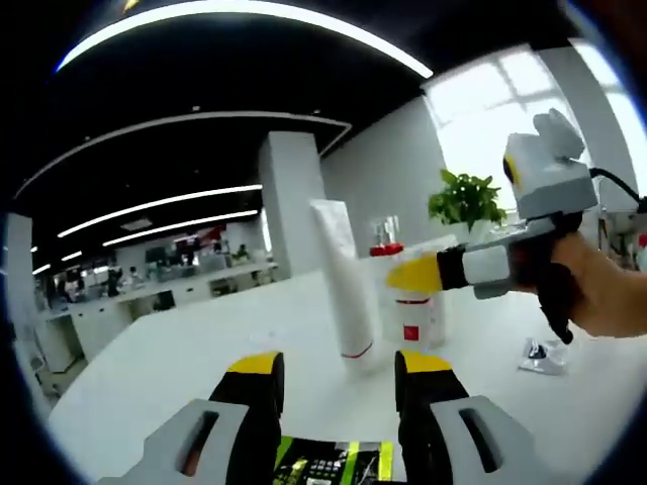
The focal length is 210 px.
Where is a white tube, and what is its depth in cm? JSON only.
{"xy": [342, 272], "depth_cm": 19.8}
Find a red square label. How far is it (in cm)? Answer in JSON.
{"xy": [411, 332], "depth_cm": 24.6}
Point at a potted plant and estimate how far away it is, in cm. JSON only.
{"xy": [466, 206], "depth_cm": 74.4}
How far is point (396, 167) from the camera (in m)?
2.63
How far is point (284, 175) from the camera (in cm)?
263.9
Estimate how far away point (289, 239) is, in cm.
264.7
